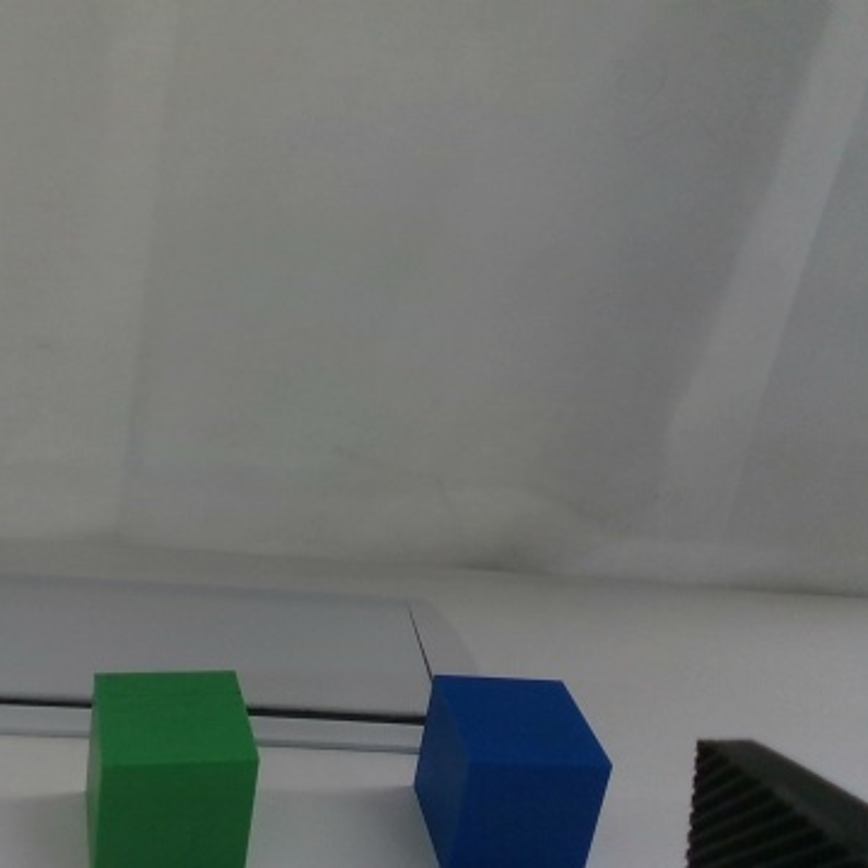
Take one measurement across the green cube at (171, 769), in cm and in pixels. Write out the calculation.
Real size ≈ 4.9 cm
Edges: (90, 769), (259, 769)
Size in pixels = 259 − 90 = 169 px
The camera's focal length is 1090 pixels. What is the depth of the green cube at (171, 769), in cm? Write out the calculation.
Distance from the camera = focal length × real size / size in pixels = 1090 × 4.9 / 169 = 31.6 cm
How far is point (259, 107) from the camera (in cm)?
48.3
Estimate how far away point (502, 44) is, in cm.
48.5
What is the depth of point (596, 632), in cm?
53.7
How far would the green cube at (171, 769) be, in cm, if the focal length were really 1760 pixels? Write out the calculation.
Distance from the camera = focal length × real size / size in pixels = 1760 × 4.9 / 169 = 51.0 cm
